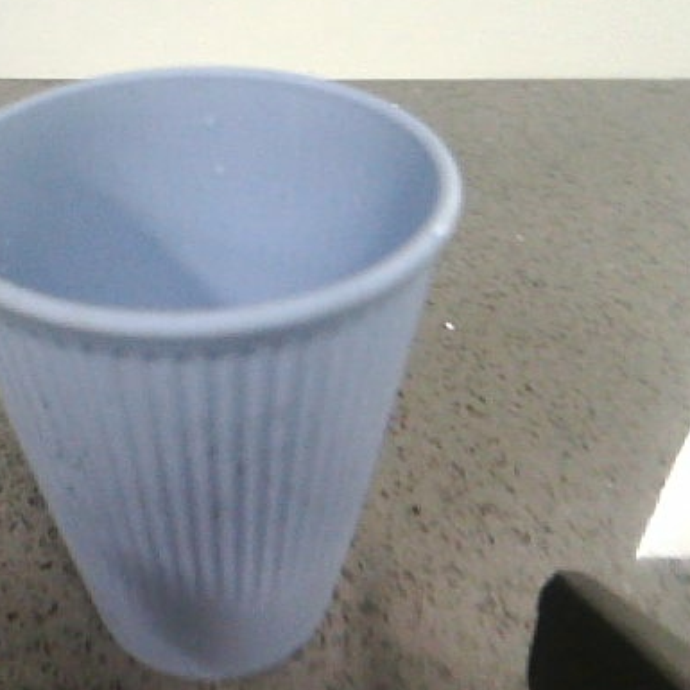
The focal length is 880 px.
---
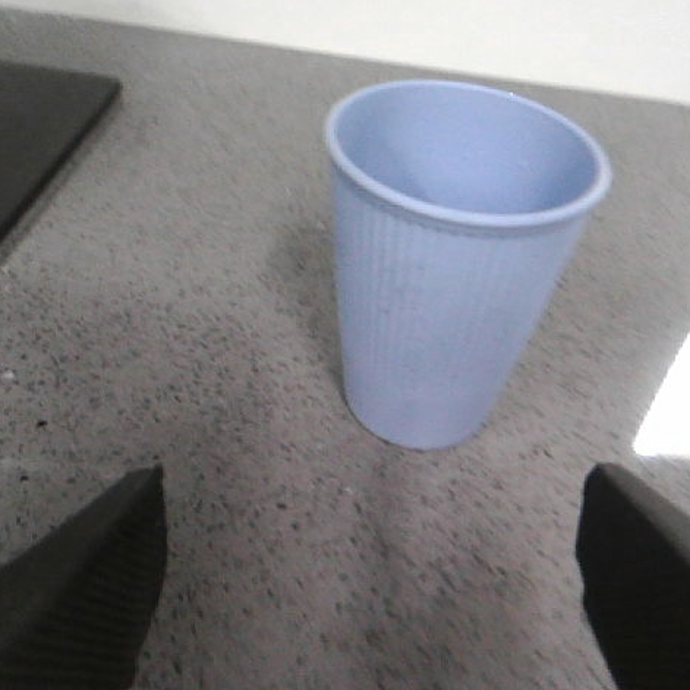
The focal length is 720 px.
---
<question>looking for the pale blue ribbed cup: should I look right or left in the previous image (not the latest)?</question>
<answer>left</answer>
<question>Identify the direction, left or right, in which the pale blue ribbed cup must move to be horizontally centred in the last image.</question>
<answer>left</answer>
